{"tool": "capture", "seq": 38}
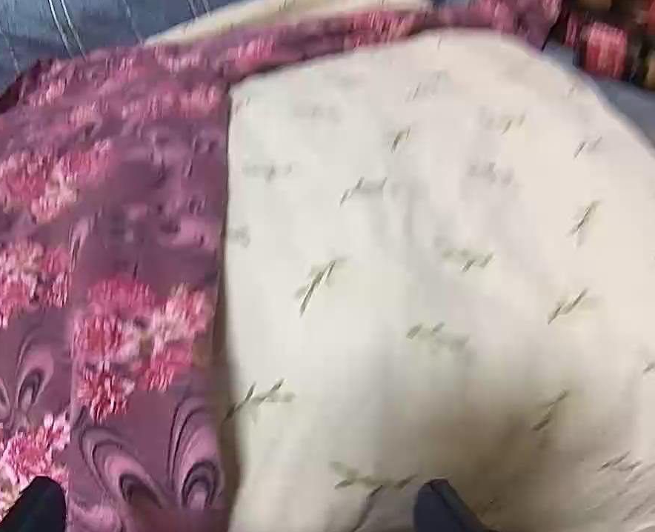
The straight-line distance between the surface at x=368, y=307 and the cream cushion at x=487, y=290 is 1.8 inches.
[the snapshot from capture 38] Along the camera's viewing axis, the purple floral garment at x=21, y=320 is 6.5 inches out.
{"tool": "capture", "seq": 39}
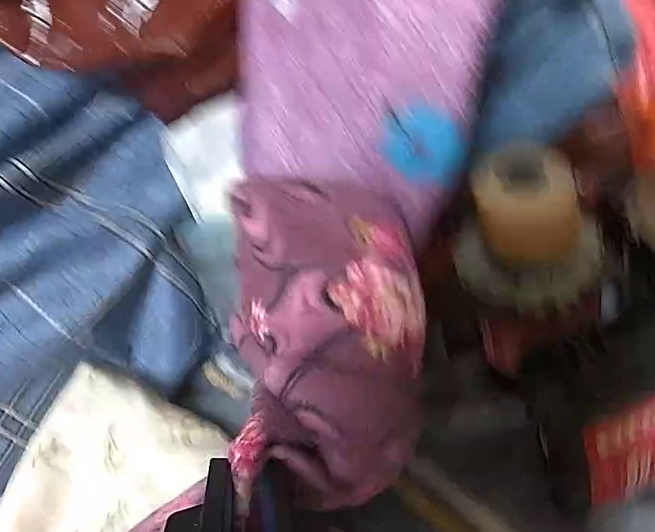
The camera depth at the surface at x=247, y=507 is 3.8 inches.
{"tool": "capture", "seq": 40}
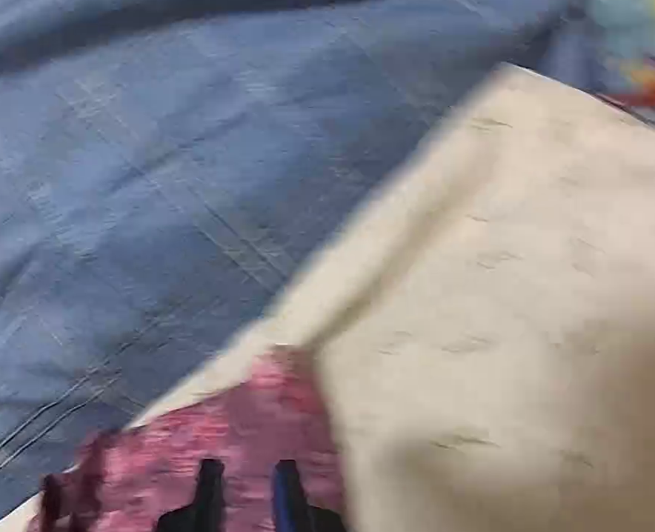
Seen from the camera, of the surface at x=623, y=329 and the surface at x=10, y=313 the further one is the surface at x=10, y=313.
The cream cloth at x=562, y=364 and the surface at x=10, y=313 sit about 13.7 inches from each other.
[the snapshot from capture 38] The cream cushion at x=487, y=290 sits 6.2 inches from the camera.
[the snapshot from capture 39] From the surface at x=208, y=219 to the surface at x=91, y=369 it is 4.1 inches.
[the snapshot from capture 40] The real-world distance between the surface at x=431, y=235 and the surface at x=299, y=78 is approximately 4.7 inches.
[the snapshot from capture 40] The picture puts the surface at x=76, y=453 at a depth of 12.2 inches.
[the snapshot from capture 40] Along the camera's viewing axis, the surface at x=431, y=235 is 10.2 inches out.
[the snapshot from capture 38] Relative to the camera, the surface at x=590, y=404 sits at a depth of 5.3 inches.
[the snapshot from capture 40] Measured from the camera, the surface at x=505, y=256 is 8.9 inches away.
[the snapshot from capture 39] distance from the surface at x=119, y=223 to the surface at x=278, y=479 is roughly 7.6 inches
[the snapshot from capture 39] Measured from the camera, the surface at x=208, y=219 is 9.3 inches away.
